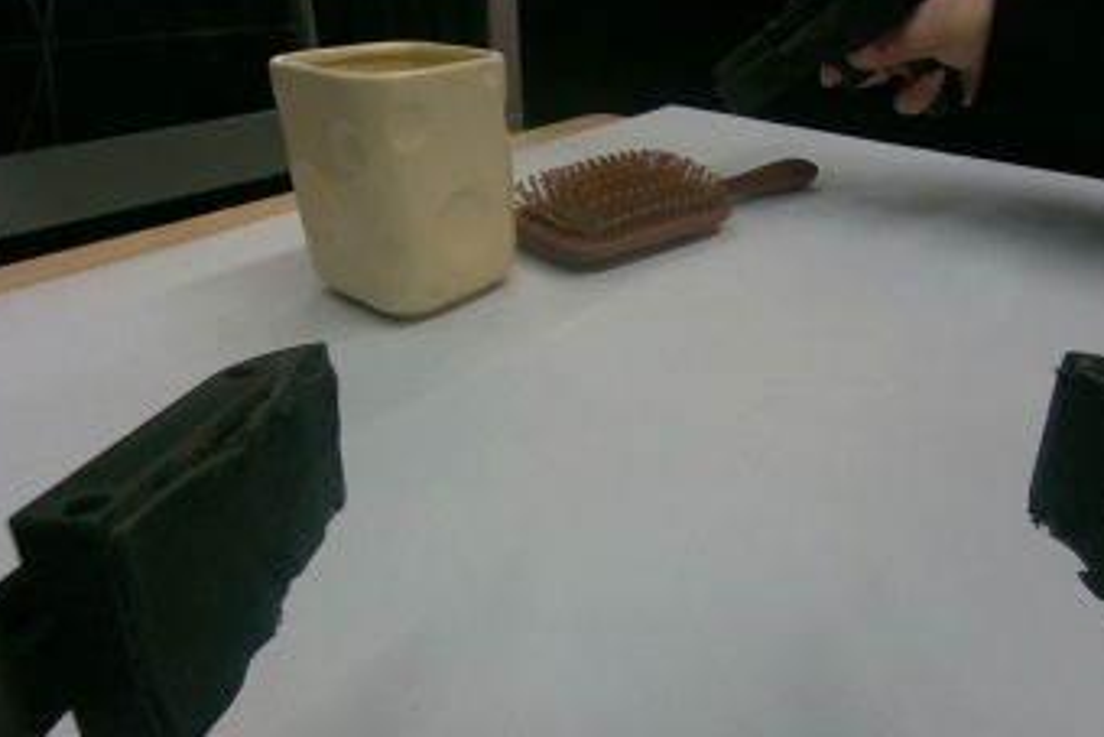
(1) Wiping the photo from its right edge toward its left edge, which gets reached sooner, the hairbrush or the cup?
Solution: the hairbrush
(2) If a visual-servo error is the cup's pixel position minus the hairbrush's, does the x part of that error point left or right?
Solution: left
